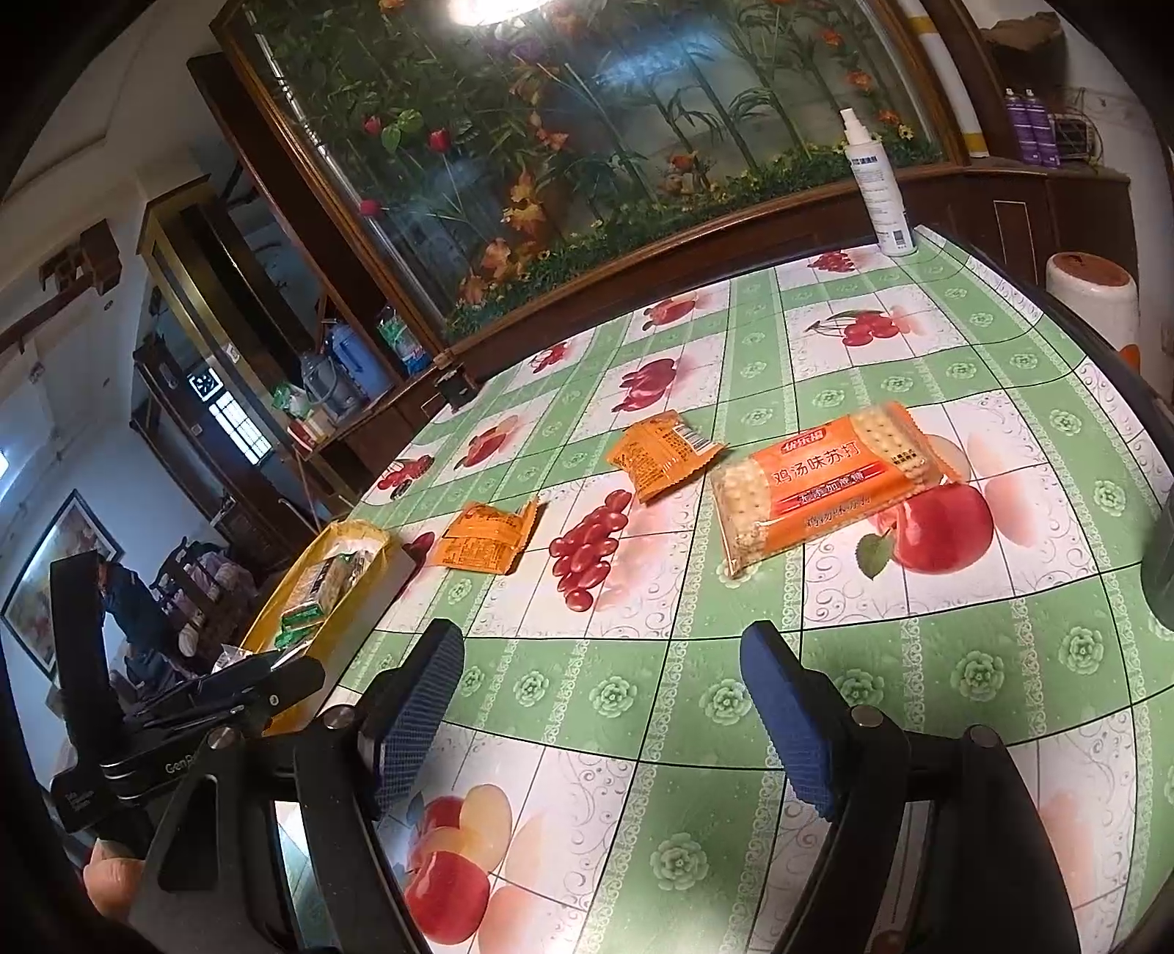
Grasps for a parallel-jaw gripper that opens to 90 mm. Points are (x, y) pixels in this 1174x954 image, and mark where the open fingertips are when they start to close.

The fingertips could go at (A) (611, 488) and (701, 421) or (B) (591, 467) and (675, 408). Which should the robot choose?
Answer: A

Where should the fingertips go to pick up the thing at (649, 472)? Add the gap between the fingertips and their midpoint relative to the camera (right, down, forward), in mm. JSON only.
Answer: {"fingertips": [[615, 492], [702, 421]], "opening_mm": 78, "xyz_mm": [41, -33, 297]}

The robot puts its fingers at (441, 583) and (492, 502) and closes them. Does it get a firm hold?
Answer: Yes

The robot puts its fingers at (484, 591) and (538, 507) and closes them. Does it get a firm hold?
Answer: No

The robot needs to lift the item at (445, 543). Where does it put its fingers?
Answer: [[456, 583], [511, 507]]

